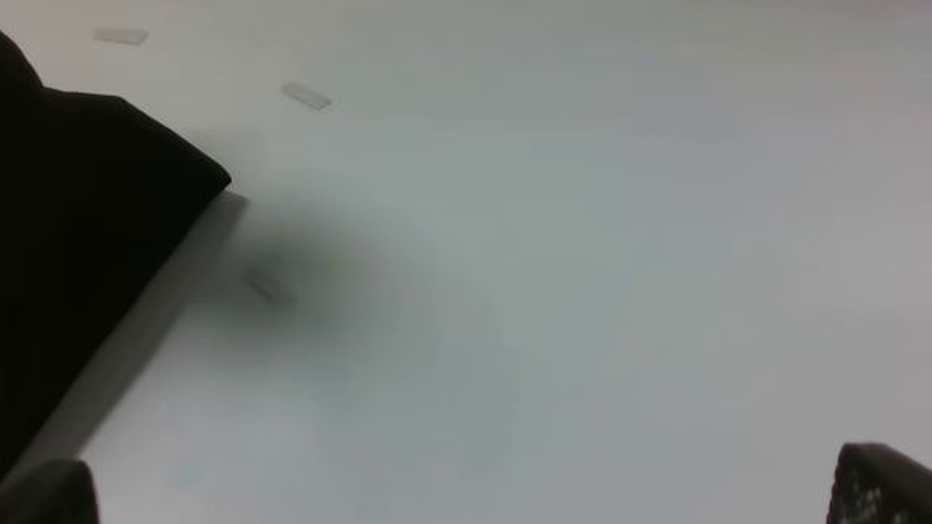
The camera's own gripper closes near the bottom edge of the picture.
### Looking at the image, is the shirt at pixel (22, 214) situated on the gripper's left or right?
I'd say left.

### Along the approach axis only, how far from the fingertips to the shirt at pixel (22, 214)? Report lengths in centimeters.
Still 27.4 cm.

